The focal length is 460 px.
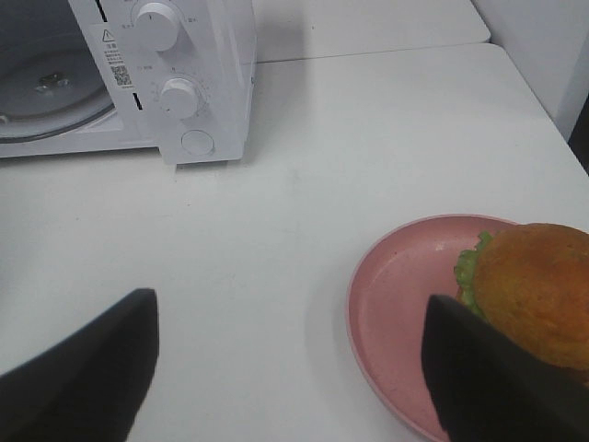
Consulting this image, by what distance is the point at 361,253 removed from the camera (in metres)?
0.44

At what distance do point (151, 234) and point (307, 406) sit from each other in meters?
0.24

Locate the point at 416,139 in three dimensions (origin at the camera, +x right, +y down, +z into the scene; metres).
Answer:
(0.144, -0.077, 0.545)

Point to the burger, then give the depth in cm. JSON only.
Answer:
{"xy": [529, 277], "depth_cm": 31.0}

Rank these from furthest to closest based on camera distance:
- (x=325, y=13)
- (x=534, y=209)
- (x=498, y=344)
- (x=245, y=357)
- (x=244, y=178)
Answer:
1. (x=325, y=13)
2. (x=244, y=178)
3. (x=534, y=209)
4. (x=245, y=357)
5. (x=498, y=344)

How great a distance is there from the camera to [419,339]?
373mm

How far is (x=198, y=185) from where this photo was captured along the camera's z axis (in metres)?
0.53

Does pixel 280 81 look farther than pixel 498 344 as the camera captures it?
Yes

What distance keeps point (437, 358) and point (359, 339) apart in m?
0.27

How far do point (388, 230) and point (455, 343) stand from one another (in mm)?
358

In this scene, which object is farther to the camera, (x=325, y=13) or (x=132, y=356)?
(x=325, y=13)

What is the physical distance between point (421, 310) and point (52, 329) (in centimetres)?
32.7

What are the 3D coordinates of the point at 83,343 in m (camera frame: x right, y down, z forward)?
(-0.039, 0.026, 0.086)

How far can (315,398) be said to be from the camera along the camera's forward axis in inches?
13.99

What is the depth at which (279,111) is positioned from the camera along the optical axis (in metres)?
0.61

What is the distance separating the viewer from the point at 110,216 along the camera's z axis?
50.7 cm

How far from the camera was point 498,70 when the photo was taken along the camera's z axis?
0.62 metres

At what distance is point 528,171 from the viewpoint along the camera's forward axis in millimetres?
495

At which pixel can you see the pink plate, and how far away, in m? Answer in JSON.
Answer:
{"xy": [396, 305], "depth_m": 0.393}
